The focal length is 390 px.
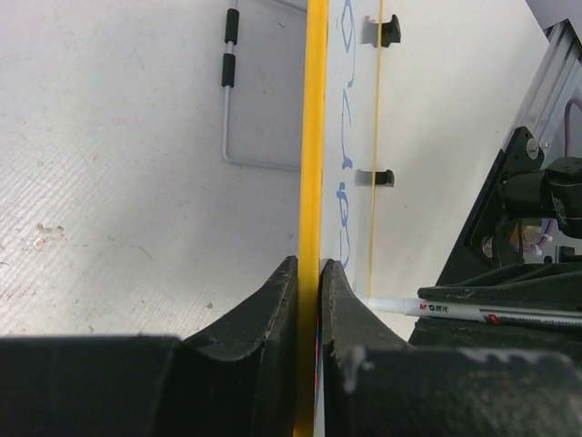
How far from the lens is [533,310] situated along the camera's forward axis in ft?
0.596

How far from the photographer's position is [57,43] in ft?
0.934

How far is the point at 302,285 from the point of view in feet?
0.386

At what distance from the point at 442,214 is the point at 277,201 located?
217mm

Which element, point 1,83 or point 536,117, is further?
point 536,117

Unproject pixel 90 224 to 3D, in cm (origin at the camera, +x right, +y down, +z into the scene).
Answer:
(-14.4, 0.4, 29.5)

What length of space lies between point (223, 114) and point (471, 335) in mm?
255

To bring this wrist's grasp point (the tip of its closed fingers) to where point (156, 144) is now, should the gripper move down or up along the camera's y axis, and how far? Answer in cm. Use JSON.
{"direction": "up", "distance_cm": 7.6}

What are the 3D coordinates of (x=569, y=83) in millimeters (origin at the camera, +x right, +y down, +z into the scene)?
(444, -216, 588)

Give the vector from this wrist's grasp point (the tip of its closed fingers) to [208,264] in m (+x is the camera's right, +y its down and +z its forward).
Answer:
(-0.076, 0.020, 0.185)

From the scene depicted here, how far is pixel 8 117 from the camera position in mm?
273

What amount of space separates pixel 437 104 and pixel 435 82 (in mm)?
25

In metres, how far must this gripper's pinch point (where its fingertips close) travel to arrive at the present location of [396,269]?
0.302

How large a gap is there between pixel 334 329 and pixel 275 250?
28.2 centimetres

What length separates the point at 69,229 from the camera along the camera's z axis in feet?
0.950

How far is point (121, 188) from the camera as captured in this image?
0.304 metres

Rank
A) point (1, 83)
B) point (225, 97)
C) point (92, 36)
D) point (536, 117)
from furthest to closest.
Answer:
1. point (536, 117)
2. point (225, 97)
3. point (92, 36)
4. point (1, 83)

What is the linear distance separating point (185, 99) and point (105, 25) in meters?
0.073

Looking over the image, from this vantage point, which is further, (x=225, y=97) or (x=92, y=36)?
(x=225, y=97)

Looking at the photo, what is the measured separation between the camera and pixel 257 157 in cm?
35.2

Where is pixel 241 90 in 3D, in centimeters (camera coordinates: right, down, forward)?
(-4.2, -11.0, 34.5)

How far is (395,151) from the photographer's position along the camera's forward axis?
16.72 inches

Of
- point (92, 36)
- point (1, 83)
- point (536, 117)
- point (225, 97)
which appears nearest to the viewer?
point (1, 83)

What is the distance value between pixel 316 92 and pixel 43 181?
0.790 feet

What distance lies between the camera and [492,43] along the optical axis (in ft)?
1.640

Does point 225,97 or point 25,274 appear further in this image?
point 225,97

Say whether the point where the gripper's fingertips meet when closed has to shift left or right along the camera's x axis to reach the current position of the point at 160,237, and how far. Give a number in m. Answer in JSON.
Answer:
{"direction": "left", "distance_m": 0.109}
